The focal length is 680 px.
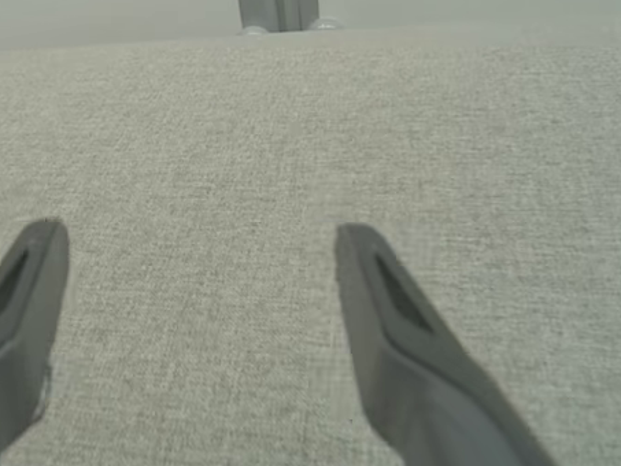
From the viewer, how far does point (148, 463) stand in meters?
0.164

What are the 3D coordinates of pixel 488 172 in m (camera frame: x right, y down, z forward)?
(0.057, -0.020, 0.237)

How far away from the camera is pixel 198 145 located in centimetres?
26.3

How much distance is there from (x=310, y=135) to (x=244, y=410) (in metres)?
0.122

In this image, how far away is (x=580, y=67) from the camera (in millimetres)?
292

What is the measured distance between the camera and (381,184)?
236 millimetres

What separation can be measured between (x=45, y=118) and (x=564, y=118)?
0.699 ft

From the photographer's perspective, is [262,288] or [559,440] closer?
[559,440]

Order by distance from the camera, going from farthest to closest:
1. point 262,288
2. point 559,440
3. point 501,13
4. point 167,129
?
point 501,13, point 167,129, point 262,288, point 559,440

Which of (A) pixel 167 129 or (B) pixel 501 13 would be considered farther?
(B) pixel 501 13

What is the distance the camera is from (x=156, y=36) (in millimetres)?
662

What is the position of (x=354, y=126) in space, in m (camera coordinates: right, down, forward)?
(0.016, -0.041, 0.265)

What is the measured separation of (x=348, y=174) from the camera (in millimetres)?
242

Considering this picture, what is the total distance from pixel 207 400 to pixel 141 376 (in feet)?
0.067

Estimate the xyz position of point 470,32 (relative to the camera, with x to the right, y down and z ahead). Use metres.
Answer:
(0.076, -0.097, 0.341)

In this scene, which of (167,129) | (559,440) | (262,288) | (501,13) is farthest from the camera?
(501,13)

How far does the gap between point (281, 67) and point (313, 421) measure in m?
0.194

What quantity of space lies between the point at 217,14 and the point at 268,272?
50.1cm

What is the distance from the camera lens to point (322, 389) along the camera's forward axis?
0.581 ft

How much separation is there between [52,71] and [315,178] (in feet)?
0.619

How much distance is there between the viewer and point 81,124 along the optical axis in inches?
11.27

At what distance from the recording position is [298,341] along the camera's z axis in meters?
0.188
